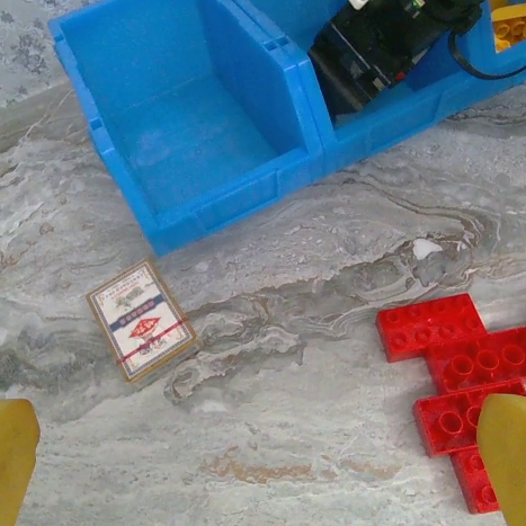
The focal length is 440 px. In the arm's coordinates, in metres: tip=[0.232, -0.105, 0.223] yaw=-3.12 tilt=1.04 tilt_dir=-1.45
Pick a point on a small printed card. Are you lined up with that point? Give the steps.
Small printed card: pixel (146, 328)
Going straight down, the gripper lands at: (309, 503)
Gap right in the image ≈ -0.112 m
Gap up in the image ≈ 0.113 m
Image right, in the arm's axes = (cos(yaw), sin(yaw)) = (cos(-3.12), sin(-3.12)) = (-1.000, -0.022)
Image up, in the arm's axes = (-sin(yaw), cos(yaw)) = (0.022, -1.000)
Move = gap right × image right + gap up × image up = -0.112 × (-1.000, -0.022) + 0.113 × (0.022, -1.000) = (0.114, -0.111) m
Goal = tip + move = (0.232, -0.105) + (0.114, -0.111) = (0.346, -0.216) m
Distance to move = √(0.114² + (-0.111)²) = 0.159 m
Lined up (within 0.02 m)? 0.159 ≥ 0.02, so no
